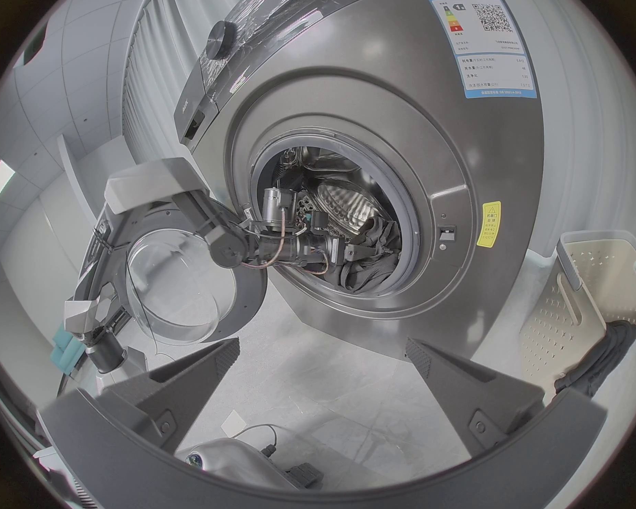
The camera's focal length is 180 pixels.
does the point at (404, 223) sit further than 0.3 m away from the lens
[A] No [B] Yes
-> A
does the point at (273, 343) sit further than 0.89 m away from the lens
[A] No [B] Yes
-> A
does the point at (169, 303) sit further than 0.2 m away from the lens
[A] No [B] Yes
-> B
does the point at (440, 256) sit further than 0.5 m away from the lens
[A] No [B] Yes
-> A
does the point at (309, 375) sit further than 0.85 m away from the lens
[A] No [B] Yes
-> A
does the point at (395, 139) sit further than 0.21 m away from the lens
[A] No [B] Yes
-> A
